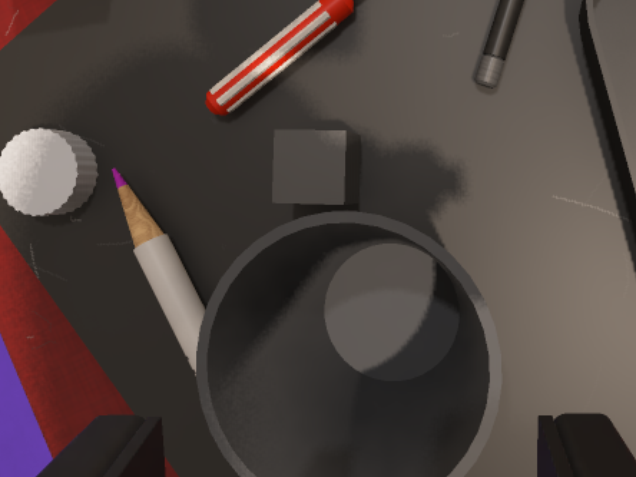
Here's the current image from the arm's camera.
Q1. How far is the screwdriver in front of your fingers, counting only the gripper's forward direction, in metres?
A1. About 0.172 m, forward only.

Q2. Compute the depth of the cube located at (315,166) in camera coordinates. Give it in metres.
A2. Roughly 0.238 m.

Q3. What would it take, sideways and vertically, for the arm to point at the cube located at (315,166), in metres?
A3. Just 0.027 m left and 0.015 m up.

